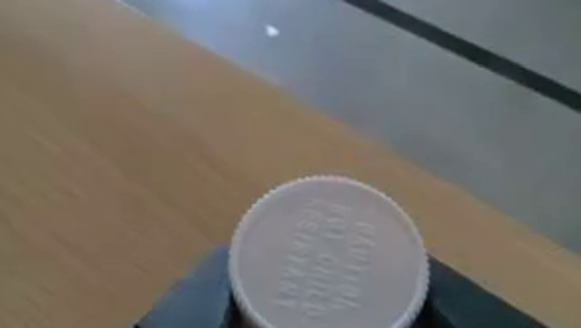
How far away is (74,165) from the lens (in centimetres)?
18.8

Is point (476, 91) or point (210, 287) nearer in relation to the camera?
point (210, 287)

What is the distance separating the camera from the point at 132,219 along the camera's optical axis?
0.177 m

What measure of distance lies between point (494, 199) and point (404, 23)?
617 mm

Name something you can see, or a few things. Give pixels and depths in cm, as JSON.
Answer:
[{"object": "pink bottle", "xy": [326, 297], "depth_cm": 8.1}]

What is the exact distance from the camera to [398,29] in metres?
1.806

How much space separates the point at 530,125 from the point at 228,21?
828mm

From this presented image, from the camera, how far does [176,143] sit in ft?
0.643

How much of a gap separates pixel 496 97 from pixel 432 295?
1.655 m

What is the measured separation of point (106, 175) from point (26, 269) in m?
0.035

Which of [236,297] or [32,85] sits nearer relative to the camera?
[236,297]

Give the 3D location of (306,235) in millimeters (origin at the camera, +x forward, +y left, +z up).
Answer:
(87, -2, -9)

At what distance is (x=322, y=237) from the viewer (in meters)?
0.087

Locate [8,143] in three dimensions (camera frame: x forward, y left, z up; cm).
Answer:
(19.1, 8.5, 0.6)

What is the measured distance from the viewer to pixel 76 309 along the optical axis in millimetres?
159

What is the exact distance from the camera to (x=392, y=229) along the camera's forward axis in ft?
0.291

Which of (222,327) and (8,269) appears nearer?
(222,327)

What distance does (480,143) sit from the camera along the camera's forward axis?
154.7cm
